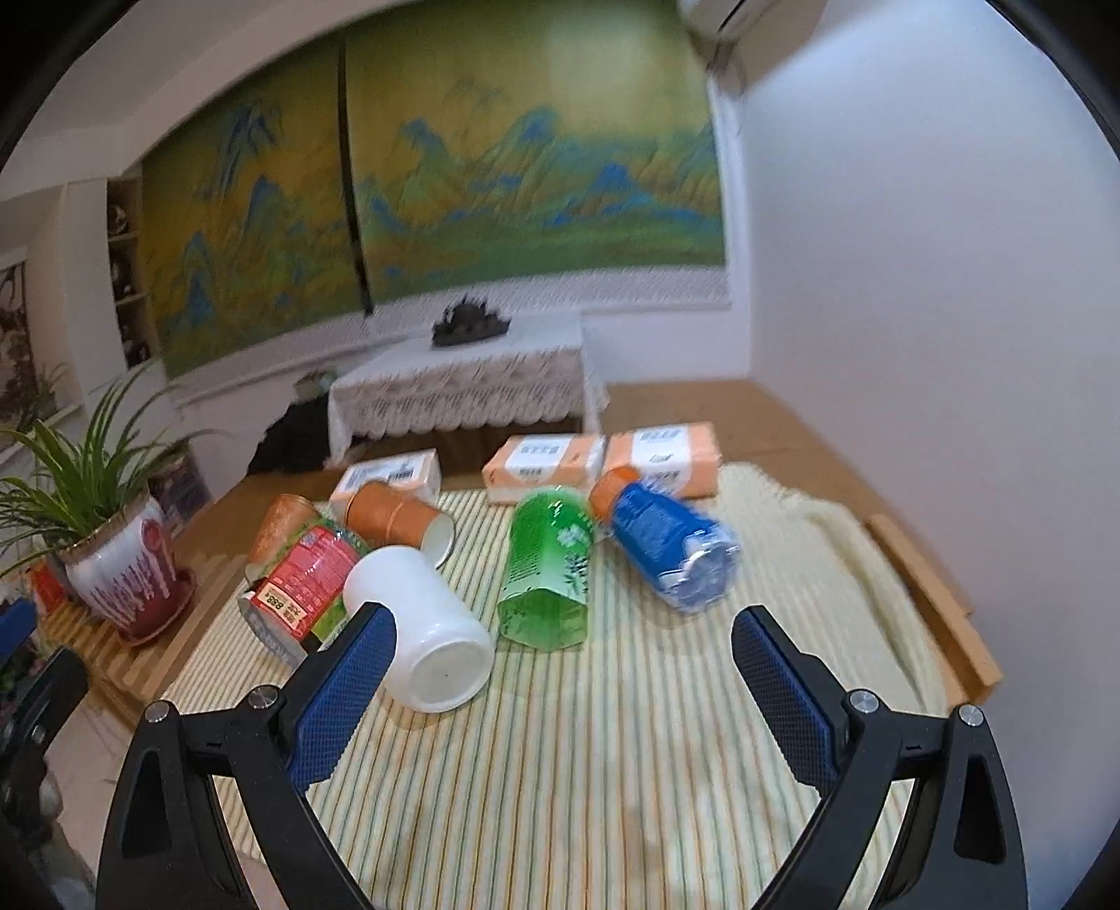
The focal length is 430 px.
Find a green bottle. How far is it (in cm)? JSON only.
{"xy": [542, 601], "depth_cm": 25.9}
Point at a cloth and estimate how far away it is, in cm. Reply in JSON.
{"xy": [530, 374], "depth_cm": 105.0}
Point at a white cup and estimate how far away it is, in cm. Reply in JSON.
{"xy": [441, 665], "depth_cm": 22.1}
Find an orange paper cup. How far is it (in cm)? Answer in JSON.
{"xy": [386, 516], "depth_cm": 35.2}
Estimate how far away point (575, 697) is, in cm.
24.8
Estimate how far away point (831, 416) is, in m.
1.10
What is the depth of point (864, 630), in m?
0.25
